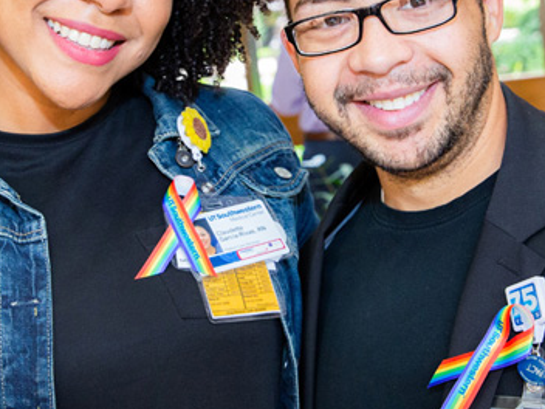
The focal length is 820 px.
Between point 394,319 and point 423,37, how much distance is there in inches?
19.8

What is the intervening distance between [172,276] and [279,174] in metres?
0.38

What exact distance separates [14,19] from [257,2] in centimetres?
71

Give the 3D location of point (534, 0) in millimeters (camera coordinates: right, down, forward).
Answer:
(1753, -1362, 5493)

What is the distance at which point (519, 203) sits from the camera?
4.50ft

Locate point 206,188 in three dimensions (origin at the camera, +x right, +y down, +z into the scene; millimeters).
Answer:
(-132, -33, 1646)

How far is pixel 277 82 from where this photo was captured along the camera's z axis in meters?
4.39

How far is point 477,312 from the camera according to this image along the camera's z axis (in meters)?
1.34

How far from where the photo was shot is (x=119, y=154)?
1617 mm

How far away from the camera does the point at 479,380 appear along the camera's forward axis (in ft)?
4.19

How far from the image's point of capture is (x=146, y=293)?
1.44m

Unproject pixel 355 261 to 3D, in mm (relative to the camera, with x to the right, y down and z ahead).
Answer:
(161, 109, 1625)

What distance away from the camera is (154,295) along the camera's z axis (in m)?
1.45

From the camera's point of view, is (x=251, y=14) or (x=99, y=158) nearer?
(x=99, y=158)

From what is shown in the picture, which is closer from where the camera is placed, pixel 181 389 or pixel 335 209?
pixel 181 389

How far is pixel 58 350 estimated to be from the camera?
4.60ft

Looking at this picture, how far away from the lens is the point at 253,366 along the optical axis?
1518 mm

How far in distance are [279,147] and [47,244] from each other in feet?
1.81

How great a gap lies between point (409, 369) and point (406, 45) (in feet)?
1.84

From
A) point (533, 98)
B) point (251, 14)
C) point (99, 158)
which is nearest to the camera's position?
point (99, 158)

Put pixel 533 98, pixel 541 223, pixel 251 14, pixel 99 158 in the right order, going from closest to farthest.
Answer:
pixel 541 223, pixel 99 158, pixel 251 14, pixel 533 98

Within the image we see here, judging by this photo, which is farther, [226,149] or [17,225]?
[226,149]

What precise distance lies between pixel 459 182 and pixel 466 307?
26 cm
